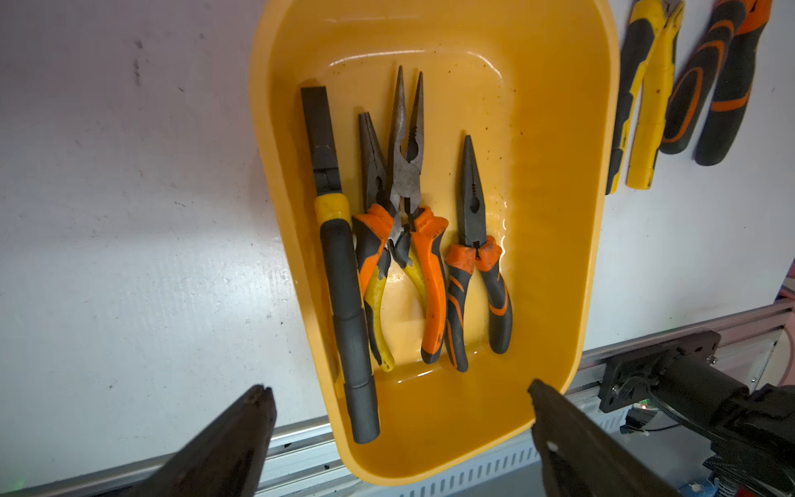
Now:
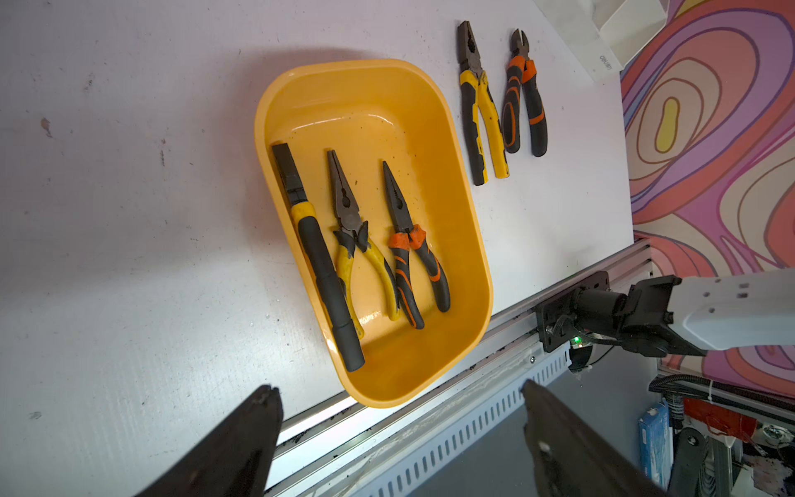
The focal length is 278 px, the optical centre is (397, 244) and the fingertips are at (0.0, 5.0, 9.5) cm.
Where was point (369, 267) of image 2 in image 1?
[408, 282]
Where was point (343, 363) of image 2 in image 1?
[348, 431]
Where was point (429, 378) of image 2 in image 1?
[457, 459]
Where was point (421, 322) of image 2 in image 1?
[464, 365]
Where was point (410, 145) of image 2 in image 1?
[518, 114]
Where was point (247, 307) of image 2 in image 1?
[243, 302]
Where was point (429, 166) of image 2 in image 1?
[537, 155]
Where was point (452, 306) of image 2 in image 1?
[510, 348]
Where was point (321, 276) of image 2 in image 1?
[342, 315]
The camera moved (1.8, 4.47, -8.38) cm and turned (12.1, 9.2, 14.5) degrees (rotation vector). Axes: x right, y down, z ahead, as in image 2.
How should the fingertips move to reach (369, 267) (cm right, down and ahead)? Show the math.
In image 1: (408, 282)
Lens distortion: small
Corrected for the turn = (408, 282) rotated by (-12.1, -9.2, -14.5) degrees = (380, 346)
Disparity in y = 346 − 267 = 79 px
Pixels from centre = 346 − 244 = 102 px
Depth = (focal length × move down − pixels from centre × move ahead) ÷ disparity = (278 × 4.47 − 102 × (-8.38)) ÷ 79 = (1242.66 − (-854.76)) ÷ 79 = 2097.42 ÷ 79 = 26.5 cm
Right of the camera ≈ -2.7 cm
Down from the camera ≈ 2.0 cm
Offset = (right, down, depth) − fingertips = (-2.7, 2.0, 26.5) − (0.0, 5.0, 9.5) = (-2.7, -3.0, 17.0) cm
Would the fingertips close on that exact spot? no
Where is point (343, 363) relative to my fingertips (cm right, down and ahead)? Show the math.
In image 1: (348, 431)
Lens distortion: small
Corrected for the turn = (348, 431) rotated by (-12.1, -9.2, -14.5) degrees = (355, 555)
Disparity in y = 555 − 363 = 192 px
Pixels from centre = 555 − 244 = 311 px
Depth = (focal length × move down − pixels from centre × move ahead) ÷ disparity = (278 × 4.47 − 311 × (-8.38)) ÷ 192 = (1242.66 − (-2606.18)) ÷ 192 = 3848.84 ÷ 192 = 20.0 cm
Right of the camera ≈ -3.9 cm
Down from the camera ≈ 8.0 cm
Offset = (right, down, depth) − fingertips = (-3.9, 8.0, 20.0) − (0.0, 5.0, 9.5) = (-3.9, 3.0, 10.5) cm
Would the fingertips close on that exact spot? no
